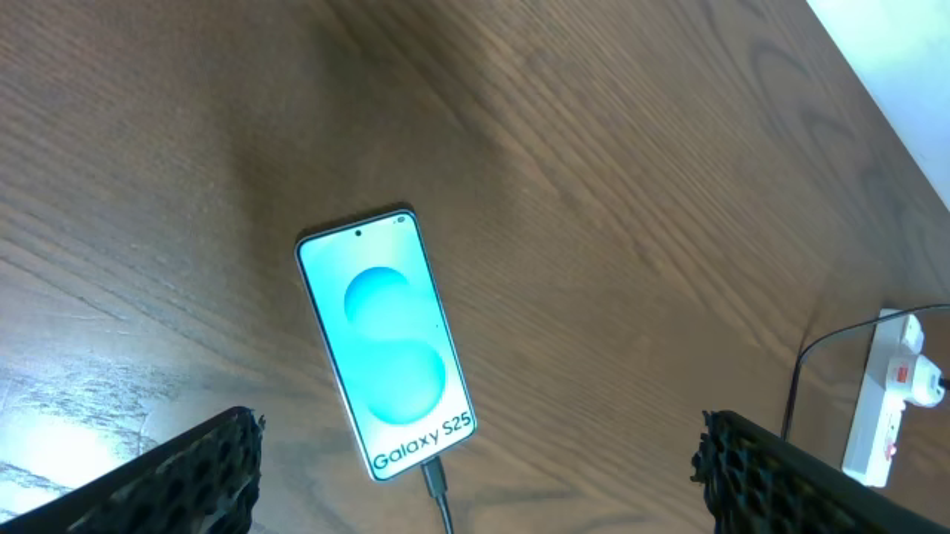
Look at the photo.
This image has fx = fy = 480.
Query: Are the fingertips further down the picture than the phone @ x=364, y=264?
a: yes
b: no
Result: a
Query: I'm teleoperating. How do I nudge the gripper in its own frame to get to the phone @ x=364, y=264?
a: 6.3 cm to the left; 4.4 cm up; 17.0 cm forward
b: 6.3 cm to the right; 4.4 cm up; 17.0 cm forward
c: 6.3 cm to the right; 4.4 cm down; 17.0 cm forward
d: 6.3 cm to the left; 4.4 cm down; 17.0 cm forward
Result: d
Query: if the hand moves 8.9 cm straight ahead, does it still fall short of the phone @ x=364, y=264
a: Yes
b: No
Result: a
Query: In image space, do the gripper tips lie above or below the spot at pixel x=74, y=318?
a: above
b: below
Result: b
